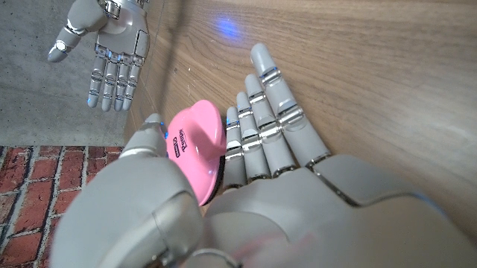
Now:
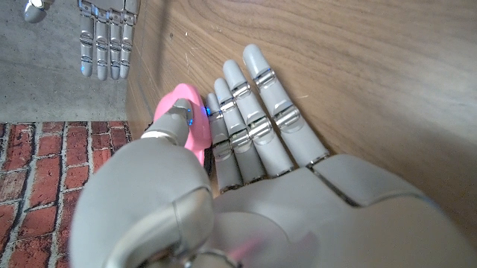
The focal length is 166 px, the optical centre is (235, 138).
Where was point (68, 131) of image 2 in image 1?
[65, 155]
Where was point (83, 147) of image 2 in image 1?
[78, 171]
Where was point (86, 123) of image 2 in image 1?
[83, 147]
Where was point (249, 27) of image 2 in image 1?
[242, 66]
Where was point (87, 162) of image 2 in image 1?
[80, 187]
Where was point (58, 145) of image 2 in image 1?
[53, 169]
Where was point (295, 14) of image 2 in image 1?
[276, 58]
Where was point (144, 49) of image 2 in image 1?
[148, 81]
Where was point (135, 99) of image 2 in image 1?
[135, 125]
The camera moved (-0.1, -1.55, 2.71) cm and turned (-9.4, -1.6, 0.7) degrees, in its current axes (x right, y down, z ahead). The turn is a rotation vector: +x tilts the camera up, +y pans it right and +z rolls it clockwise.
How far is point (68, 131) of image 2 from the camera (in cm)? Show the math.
Same point in image 1: (65, 155)
Lens distortion: small
Without the rotation = (65, 155) rotated by (9.4, 1.6, -0.7) degrees = (75, 130)
Parallax in x = 75 - 68 = 7 px, too small to triangulate
Estimated depth ≈ 66.6 cm
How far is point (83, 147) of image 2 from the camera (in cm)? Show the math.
Same point in image 1: (78, 171)
Lens distortion: small
Without the rotation = (78, 171) rotated by (9.4, 1.6, -0.7) degrees = (90, 145)
Parallax in x = 90 - 83 = 7 px, too small to triangulate
Estimated depth ≈ 64.4 cm
